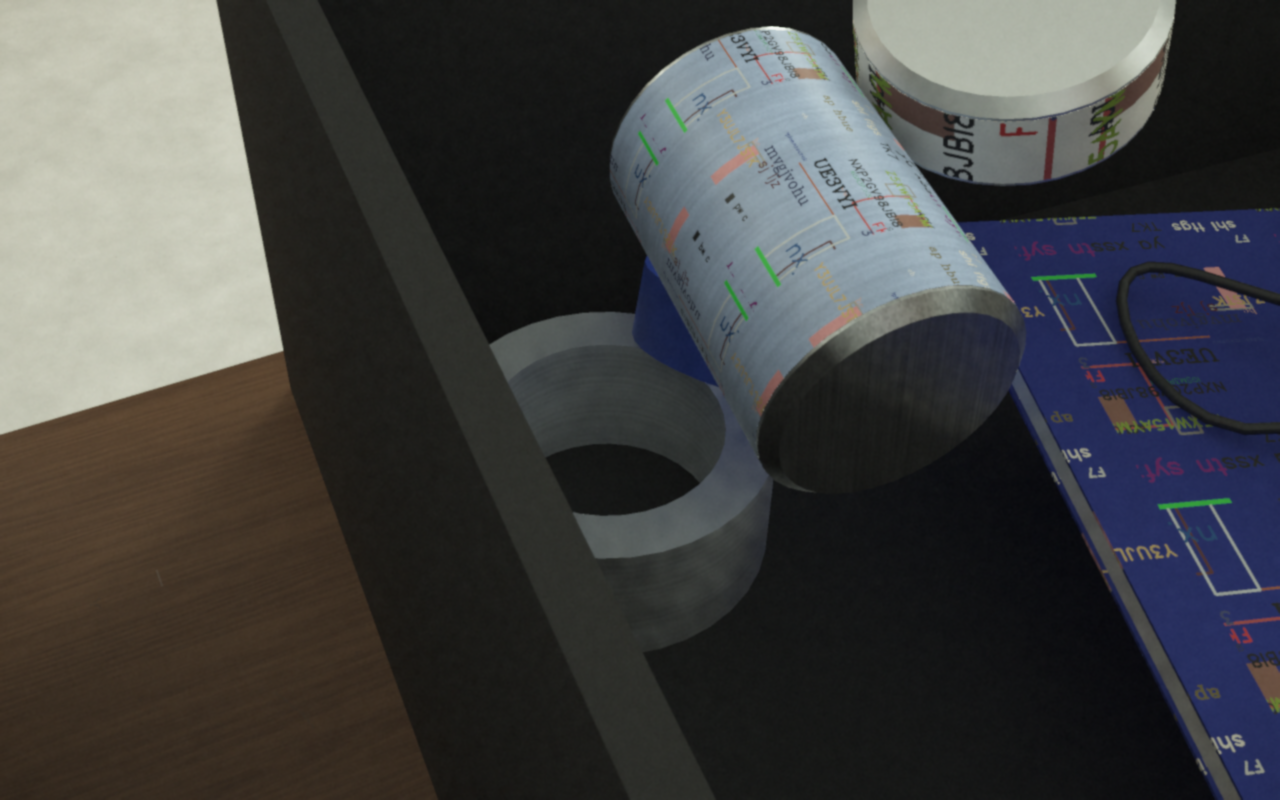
[INFO] width of the can @ column 812, row 263: 7.1 centimetres
[INFO] the can @ column 812, row 263 actual length: 12.6 centimetres
